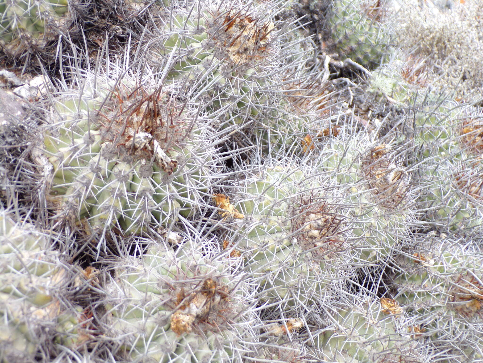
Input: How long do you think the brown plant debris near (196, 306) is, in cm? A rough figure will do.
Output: 3
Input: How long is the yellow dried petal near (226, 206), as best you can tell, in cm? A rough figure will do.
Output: 2
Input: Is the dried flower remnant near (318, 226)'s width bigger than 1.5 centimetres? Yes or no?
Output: yes
